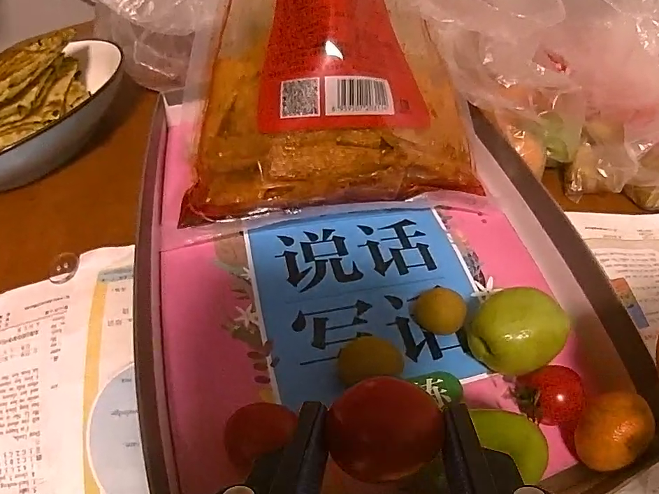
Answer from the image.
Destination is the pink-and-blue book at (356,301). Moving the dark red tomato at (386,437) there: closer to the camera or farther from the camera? Farther
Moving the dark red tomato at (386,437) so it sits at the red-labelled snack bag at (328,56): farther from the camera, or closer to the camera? Farther
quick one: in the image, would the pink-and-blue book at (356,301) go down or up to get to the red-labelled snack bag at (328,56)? Up
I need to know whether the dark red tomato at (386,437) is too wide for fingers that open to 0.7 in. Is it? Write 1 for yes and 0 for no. 1
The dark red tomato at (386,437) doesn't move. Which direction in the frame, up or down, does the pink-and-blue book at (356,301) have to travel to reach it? Down
